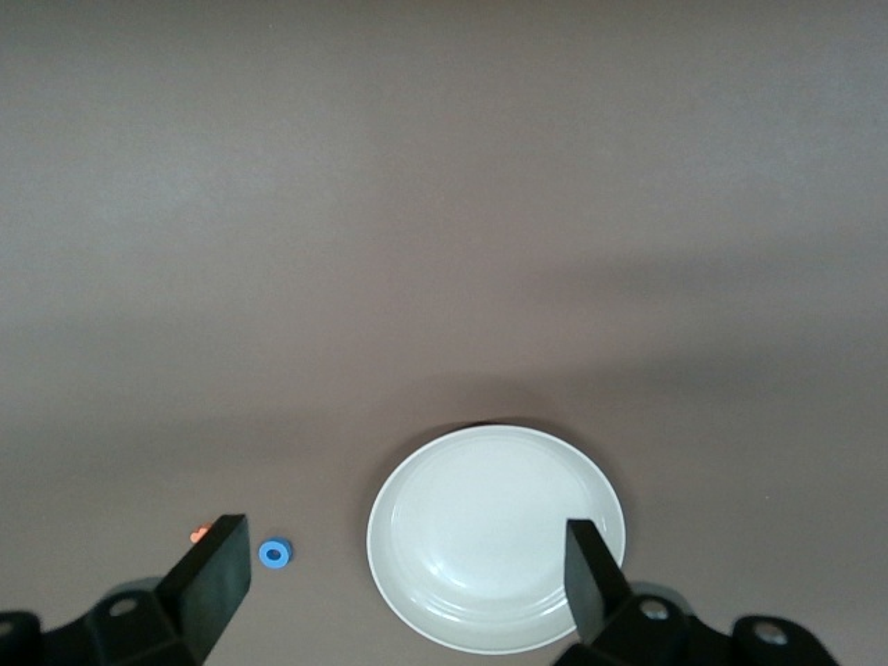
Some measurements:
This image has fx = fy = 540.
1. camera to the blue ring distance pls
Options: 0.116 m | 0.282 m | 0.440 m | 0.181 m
0.440 m
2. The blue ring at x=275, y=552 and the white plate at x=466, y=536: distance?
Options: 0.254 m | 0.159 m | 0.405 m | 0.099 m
0.159 m
